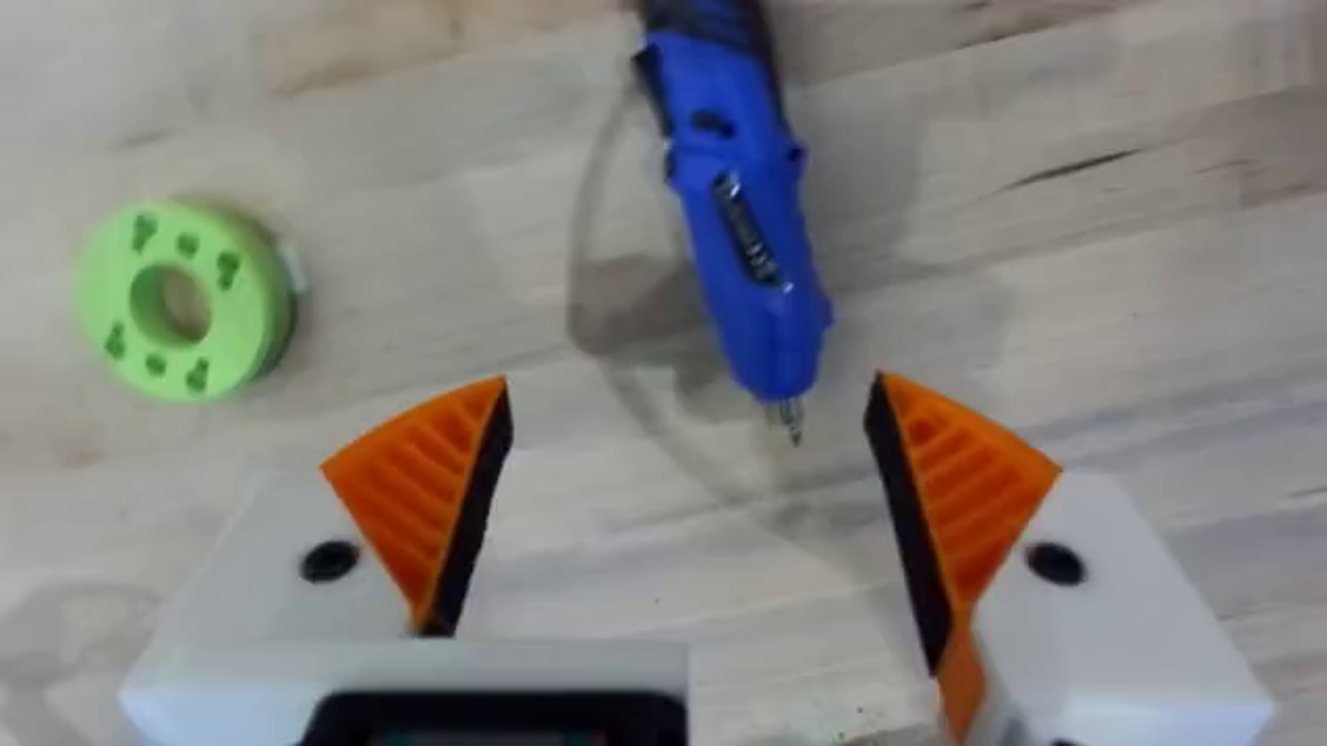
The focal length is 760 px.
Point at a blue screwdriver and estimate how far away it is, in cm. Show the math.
Position in the image: (708, 71)
Edges: (690, 230), (797, 199)
Span in the image = sqrt((797 - 690)**2 + (230 - 199)**2) = 111 px
True span ~ 4.4 cm
Depth = focal length * true span / span in the image = 760 * 4.4 / 111 = 30.1 cm
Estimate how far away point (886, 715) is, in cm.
39.1
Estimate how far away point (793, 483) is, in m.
0.36
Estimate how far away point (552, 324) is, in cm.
34.9
